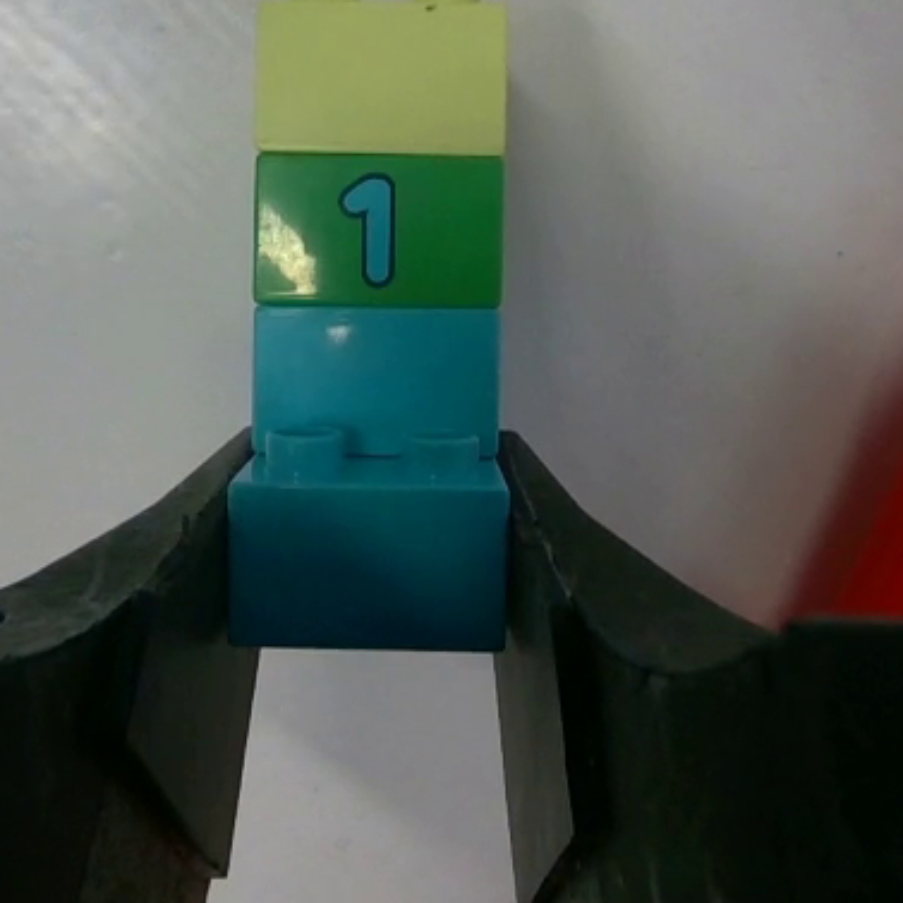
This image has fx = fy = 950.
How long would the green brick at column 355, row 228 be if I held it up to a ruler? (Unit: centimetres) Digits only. 3
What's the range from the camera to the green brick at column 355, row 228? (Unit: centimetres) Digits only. 12
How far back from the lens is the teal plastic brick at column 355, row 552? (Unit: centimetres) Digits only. 11
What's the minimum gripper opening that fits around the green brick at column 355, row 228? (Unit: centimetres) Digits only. 2
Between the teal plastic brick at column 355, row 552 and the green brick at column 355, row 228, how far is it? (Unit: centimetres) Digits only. 4
